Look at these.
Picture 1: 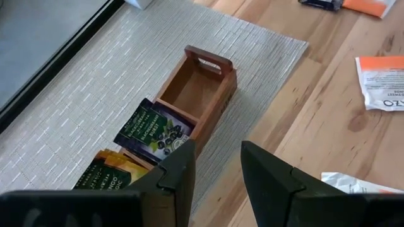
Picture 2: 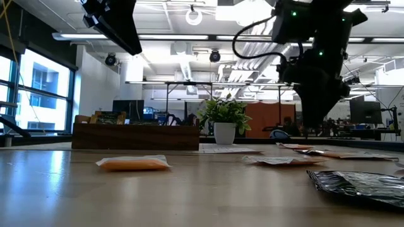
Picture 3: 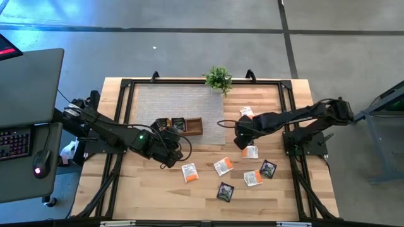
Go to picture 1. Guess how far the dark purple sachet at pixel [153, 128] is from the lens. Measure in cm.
approx. 24.9 cm
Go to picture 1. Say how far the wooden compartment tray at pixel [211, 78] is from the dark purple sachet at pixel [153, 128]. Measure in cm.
approx. 12.0 cm
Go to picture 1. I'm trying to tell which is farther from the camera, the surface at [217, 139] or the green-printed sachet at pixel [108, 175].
the surface at [217, 139]
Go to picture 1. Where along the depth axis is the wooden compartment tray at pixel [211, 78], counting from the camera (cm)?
approx. 31.0 cm
